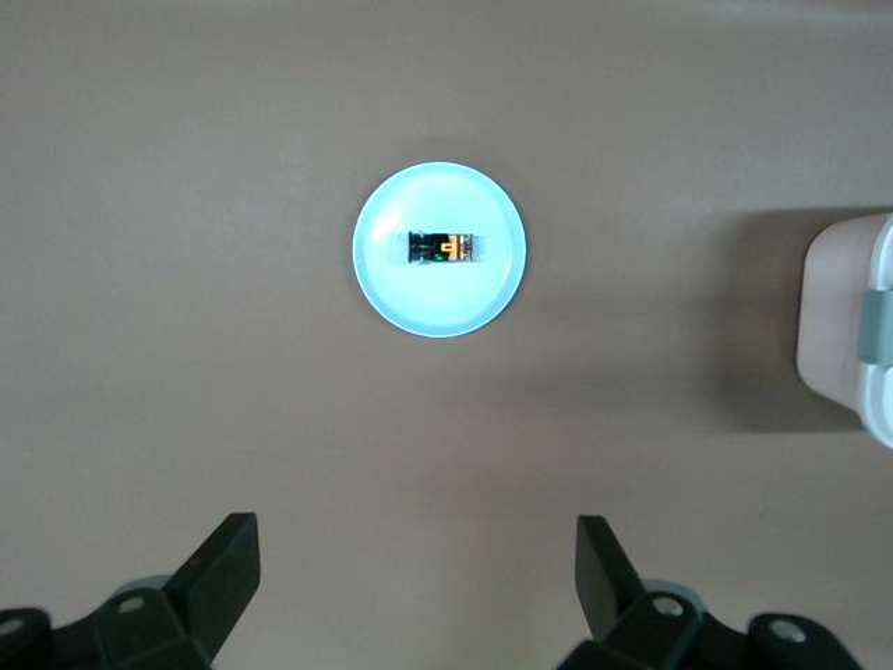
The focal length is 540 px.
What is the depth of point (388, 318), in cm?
59.2
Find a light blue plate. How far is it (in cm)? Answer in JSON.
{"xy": [429, 299], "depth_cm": 60.2}
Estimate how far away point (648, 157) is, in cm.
58.4
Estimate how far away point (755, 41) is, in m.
0.57
